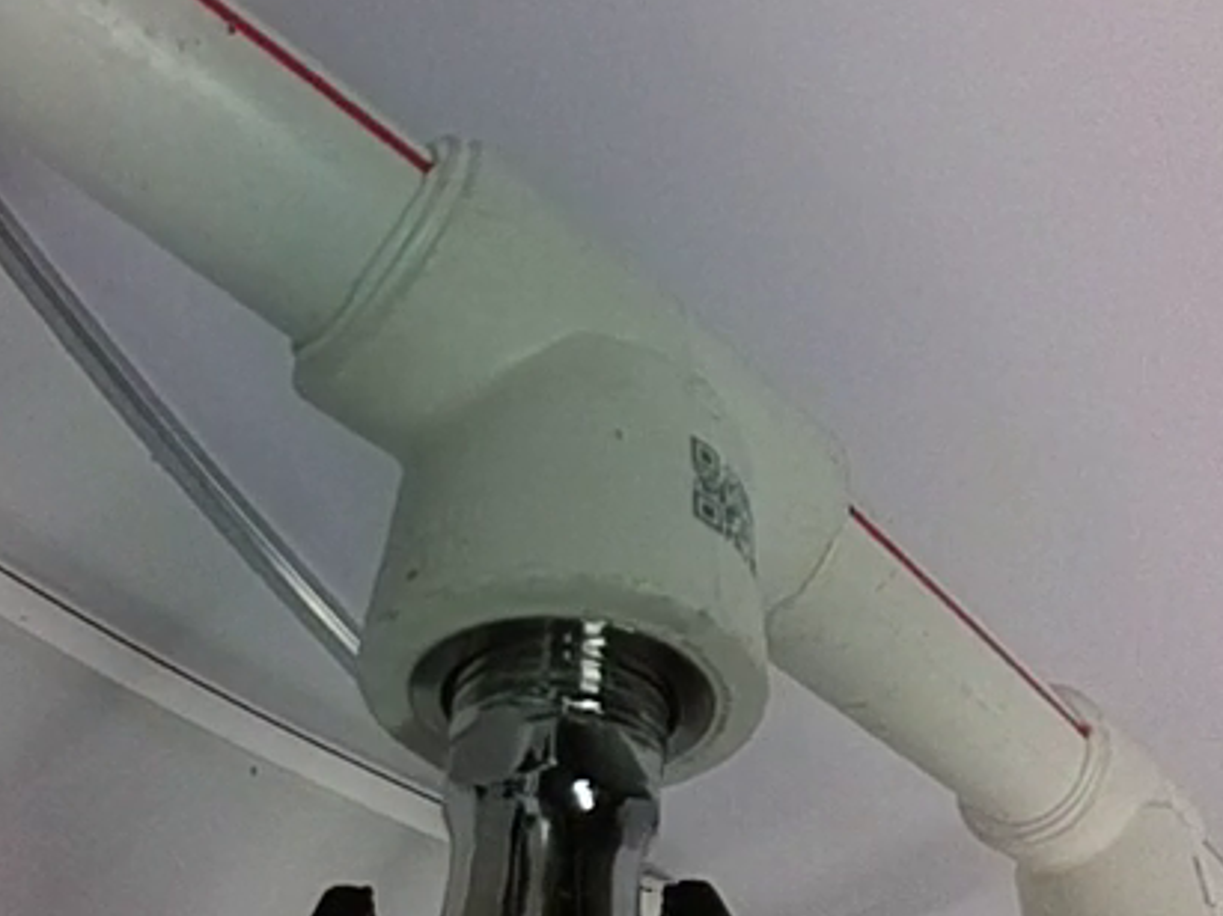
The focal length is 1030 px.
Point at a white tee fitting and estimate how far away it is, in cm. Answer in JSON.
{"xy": [608, 471], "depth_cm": 8.6}
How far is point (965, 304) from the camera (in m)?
0.44
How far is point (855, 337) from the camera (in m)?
0.46
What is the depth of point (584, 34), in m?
0.46
